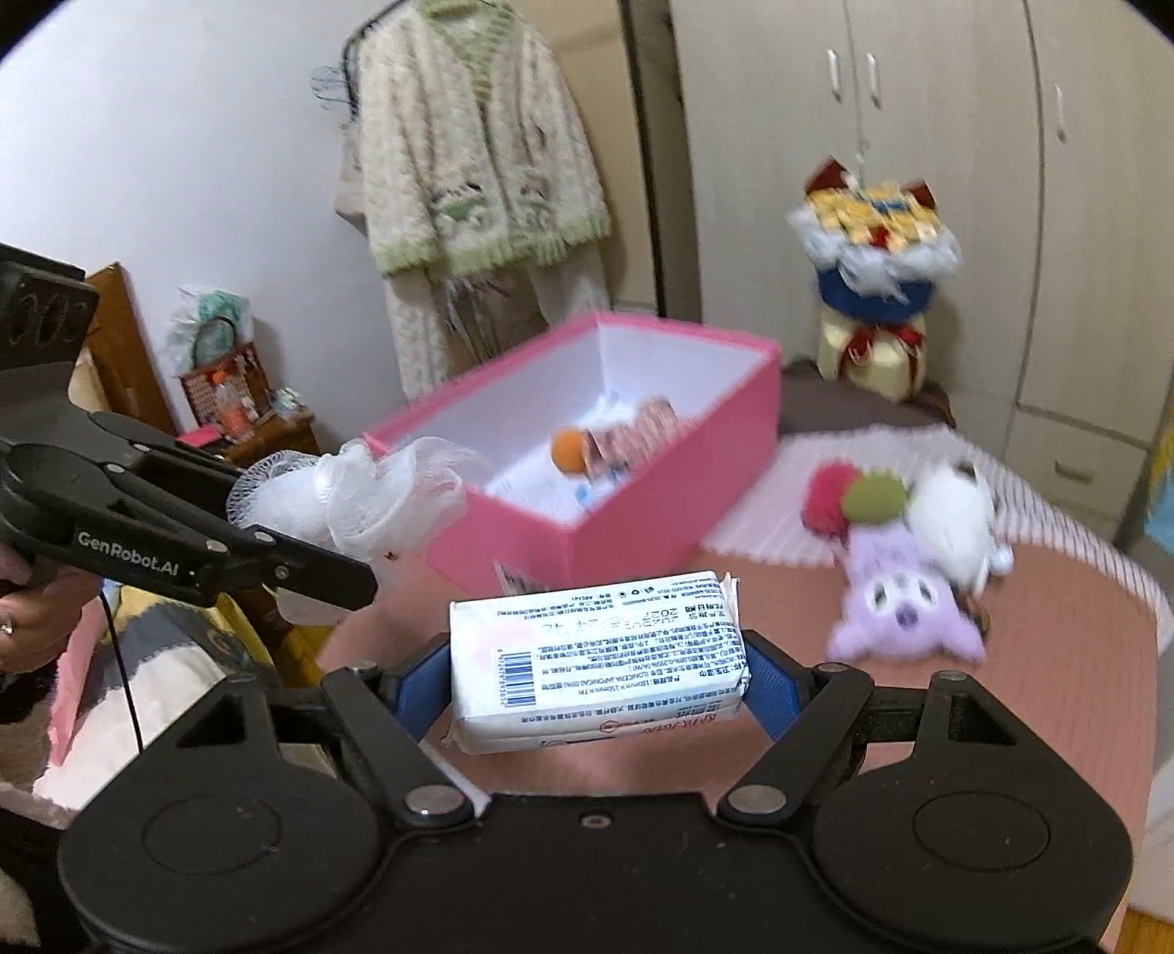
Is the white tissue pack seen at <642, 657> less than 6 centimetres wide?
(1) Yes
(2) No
(1) Yes

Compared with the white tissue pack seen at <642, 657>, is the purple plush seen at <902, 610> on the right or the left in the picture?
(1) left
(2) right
(2) right

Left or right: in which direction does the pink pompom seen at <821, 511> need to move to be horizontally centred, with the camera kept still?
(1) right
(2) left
(2) left

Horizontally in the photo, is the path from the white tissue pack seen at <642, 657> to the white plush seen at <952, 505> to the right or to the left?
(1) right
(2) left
(1) right

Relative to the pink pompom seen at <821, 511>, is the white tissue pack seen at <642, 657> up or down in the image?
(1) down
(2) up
(1) down

